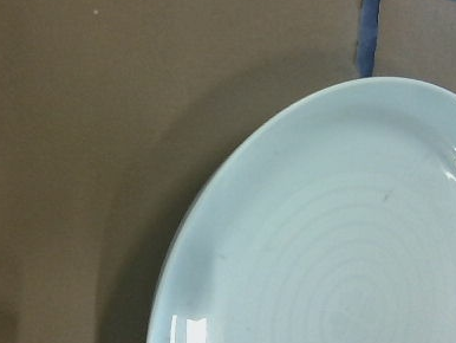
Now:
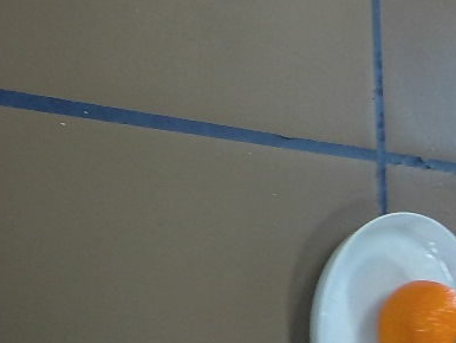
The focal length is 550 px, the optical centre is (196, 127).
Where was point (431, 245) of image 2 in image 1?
[455, 153]
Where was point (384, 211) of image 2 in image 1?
[365, 75]
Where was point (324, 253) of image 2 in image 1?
[211, 153]
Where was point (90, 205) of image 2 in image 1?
out of view
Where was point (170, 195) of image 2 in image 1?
out of view
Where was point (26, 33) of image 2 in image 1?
out of view
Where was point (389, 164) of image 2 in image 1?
out of view
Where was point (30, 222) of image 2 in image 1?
out of view
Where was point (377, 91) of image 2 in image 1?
out of view
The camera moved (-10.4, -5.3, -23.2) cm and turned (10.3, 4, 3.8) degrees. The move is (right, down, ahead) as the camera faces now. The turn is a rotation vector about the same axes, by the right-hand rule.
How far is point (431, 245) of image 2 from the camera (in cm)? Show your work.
Match in image 1: (455, 153)
Lens distortion: small
With the camera's turn undone = (455, 153) rotated by (-10.3, -4, -3.8) degrees = (419, 236)
Shift in x = 419 − 431 = -12 px
Pixels from centre = 419 − 196 = 223 px
Depth = (focal length × move right − pixels from centre × move ahead) / shift = (550 × (-10.4) − 223 × (-23.2)) / (-12) = (-5720 − (-5173.6)) / (-12) = -546.4 / (-12) = 45.5 cm
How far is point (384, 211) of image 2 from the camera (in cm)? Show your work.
Match in image 1: (365, 75)
Lens distortion: small
With the camera's turn undone = (365, 75) rotated by (-10.3, -4, -3.8) degrees = (323, 165)
Shift in x = 323 − 384 = -61 px
Pixels from centre = 323 − 196 = 127 px
Depth = (focal length × move right − pixels from centre × move ahead) / shift = (550 × (-10.4) − 127 × (-23.2)) / (-61) = (-5720 − (-2946.4)) / (-61) = -2773.6 / (-61) = 45.5 cm
